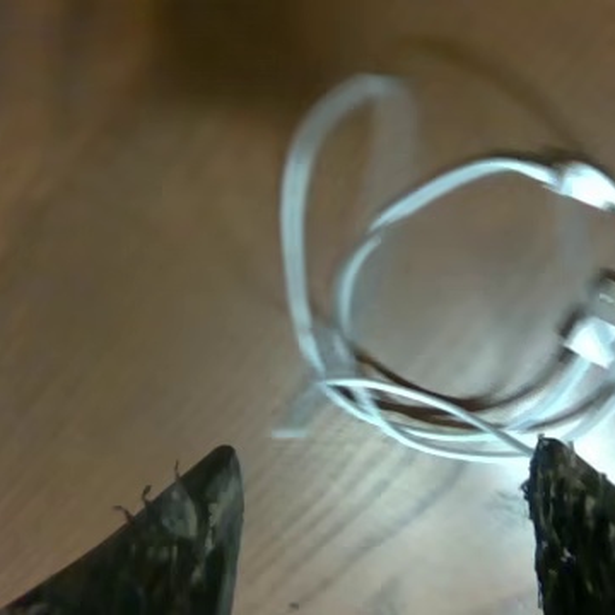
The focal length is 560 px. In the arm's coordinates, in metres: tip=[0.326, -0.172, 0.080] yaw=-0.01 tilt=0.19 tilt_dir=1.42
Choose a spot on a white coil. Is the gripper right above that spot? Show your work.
White coil: at (598, 325)
Spot straight below the gripper: (369, 344)
Error right in the image: about 0.076 m
Error up in the image: about 0.006 m
Image right, in the arm's axes = (cos(yaw), sin(yaw)) = (cos(-0.01), sin(-0.01)) = (1.000, -0.010)
Image up, in the arm's axes = (-sin(yaw), cos(yaw)) = (0.010, 1.000)
Move = error right * image right + error up * image up = 0.076 * (1.000, -0.010) + 0.006 * (0.010, 1.000) = (0.076, 0.005) m
Goal = tip + move = (0.326, -0.172) + (0.076, 0.005) = (0.402, -0.167) m
Length of the move = sqrt(0.076^2 + 0.005^2) = 0.076 m
Lined up (within 0.02 m)? 0.076 >= 0.02, so no
